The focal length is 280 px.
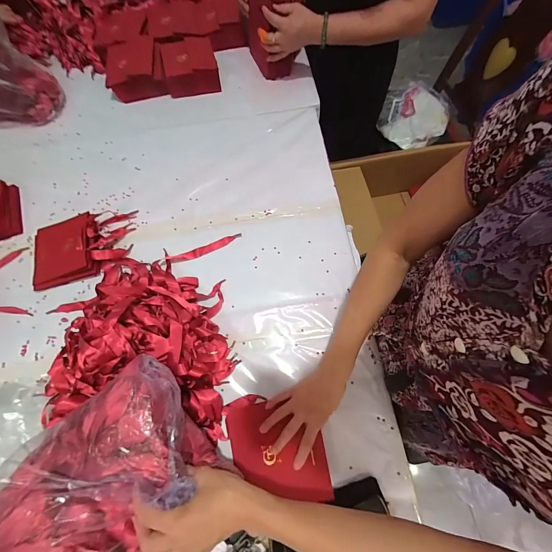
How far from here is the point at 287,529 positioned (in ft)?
0.99

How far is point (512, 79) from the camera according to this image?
3.319ft

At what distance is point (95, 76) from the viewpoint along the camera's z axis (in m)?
0.85

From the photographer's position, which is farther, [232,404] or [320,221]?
[320,221]

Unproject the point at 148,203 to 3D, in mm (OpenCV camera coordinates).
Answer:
(-308, -176, 678)

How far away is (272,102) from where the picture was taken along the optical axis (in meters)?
0.78

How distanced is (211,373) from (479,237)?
46.5 centimetres

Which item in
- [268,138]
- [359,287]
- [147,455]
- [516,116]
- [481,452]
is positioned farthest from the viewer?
[268,138]

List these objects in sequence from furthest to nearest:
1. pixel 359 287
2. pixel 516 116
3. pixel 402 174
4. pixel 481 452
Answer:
pixel 402 174 → pixel 359 287 → pixel 481 452 → pixel 516 116

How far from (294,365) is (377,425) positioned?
0.18 m

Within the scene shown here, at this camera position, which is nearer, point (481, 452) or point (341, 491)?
point (481, 452)

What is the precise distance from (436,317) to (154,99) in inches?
35.24

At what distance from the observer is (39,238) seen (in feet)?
2.11

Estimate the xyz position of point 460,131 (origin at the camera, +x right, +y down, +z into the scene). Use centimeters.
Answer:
(104.7, -81.9, 159.1)

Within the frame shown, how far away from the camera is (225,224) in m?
0.65

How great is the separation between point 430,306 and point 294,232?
0.40m

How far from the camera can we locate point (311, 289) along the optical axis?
0.59 meters

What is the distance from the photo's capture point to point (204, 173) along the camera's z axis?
2.277 feet

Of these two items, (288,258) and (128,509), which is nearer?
(128,509)

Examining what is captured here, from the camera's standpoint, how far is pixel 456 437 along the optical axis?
0.922 ft

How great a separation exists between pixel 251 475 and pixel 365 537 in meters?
0.22

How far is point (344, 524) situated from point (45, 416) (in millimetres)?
490

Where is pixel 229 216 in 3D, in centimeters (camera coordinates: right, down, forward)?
(-11.0, -14.0, 65.5)
